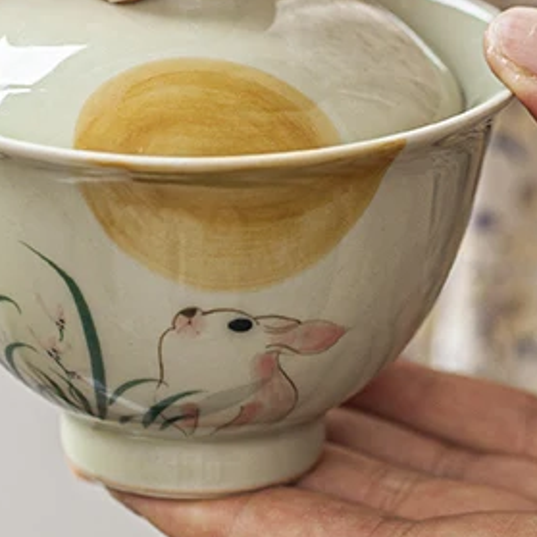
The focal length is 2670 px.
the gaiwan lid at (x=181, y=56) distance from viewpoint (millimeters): 386
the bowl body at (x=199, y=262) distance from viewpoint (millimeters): 373
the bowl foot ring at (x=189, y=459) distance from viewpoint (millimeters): 412
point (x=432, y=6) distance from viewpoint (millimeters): 435
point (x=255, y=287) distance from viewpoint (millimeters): 377
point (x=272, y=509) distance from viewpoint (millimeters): 412
